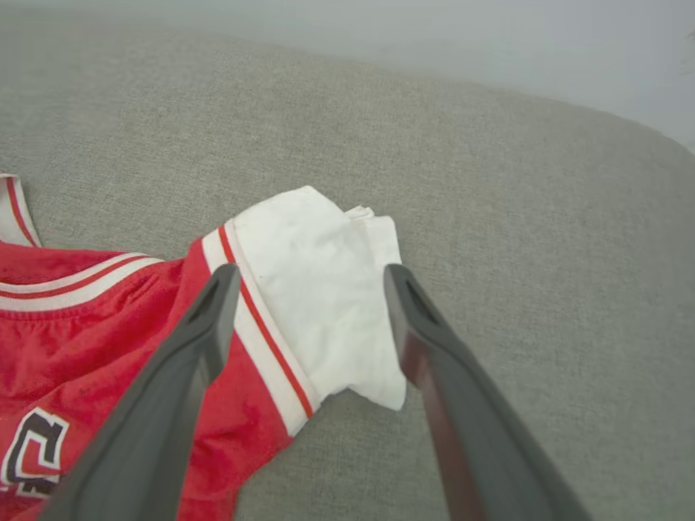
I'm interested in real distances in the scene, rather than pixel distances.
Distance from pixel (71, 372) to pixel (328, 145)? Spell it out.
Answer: twenty-one centimetres
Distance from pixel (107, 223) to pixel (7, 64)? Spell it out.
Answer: twenty centimetres
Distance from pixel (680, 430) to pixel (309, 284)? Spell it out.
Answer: twenty-two centimetres
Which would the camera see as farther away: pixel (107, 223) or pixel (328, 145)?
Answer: pixel (328, 145)
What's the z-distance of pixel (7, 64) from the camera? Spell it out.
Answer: twenty-five centimetres
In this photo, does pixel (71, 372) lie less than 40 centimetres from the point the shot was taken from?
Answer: yes
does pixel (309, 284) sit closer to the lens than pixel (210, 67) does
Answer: yes
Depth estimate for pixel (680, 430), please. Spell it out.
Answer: twenty-one centimetres
